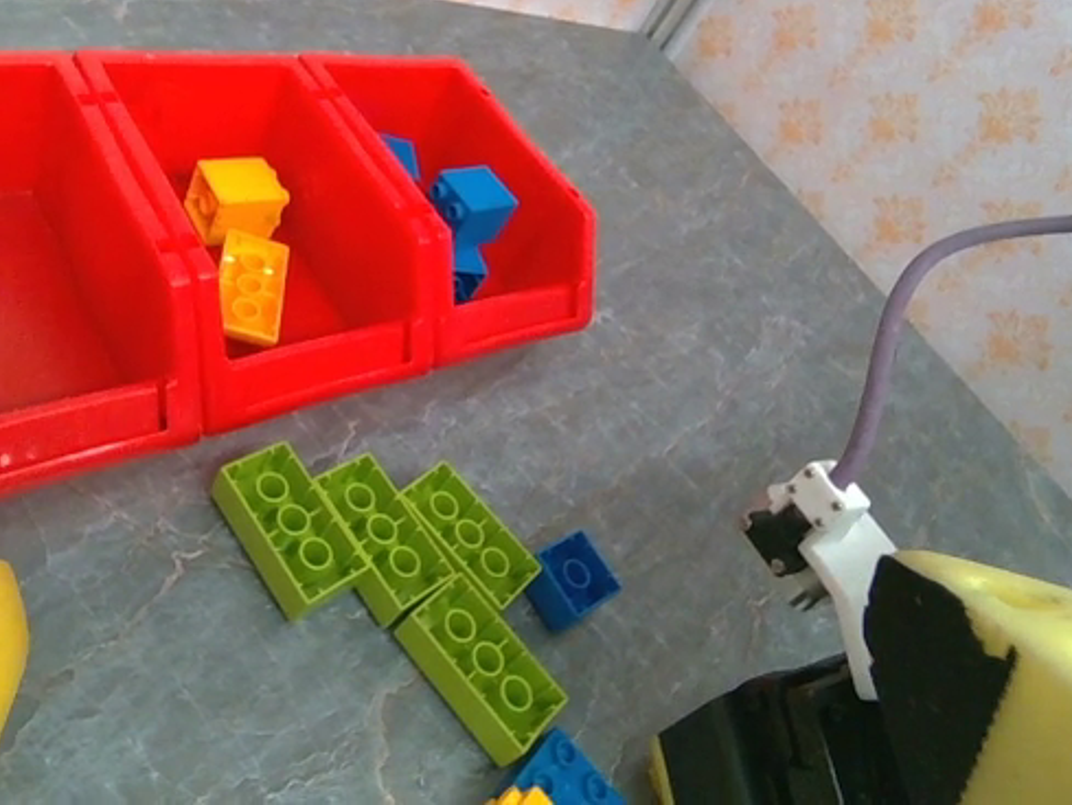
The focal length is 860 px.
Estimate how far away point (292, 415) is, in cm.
40.0
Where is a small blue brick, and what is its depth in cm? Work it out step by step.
Location: (571, 580)
Edge pixels: (534, 605), (600, 558)
Size in the image = √((600 − 534)² + (605 − 558)²) = 81 px
True size ≈ 3.7 cm
Depth = focal length × true size ÷ size in the image = 860 × 3.7 ÷ 81 = 39.3 cm
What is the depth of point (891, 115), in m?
0.792
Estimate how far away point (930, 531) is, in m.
0.545
